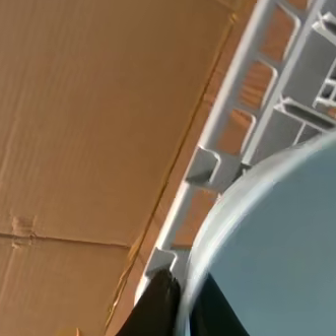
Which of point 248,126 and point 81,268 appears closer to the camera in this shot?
point 248,126

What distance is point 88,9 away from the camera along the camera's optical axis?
36.9 cm

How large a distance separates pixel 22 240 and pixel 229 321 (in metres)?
0.448

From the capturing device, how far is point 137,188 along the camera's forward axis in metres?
0.488

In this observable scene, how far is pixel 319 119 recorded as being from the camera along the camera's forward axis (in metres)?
0.219

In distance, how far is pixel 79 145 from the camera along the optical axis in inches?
16.88

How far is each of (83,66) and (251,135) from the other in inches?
9.01

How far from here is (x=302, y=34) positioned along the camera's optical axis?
245 mm

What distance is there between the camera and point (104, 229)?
19.52 inches

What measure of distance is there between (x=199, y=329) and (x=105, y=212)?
17.12 inches

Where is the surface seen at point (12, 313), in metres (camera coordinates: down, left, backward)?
(0.217, 0.231, -0.494)

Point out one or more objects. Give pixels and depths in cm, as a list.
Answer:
- grey dish rack (287,99): 20.6 cm

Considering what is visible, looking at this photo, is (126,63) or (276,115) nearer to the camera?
(276,115)

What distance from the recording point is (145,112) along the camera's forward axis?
44.4 cm

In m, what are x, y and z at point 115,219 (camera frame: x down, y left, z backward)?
(0.077, 0.078, -0.496)

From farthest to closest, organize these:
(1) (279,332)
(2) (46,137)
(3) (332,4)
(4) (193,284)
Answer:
(2) (46,137) → (3) (332,4) → (1) (279,332) → (4) (193,284)

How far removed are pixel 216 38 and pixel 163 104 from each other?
0.368ft

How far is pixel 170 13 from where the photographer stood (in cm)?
40.4
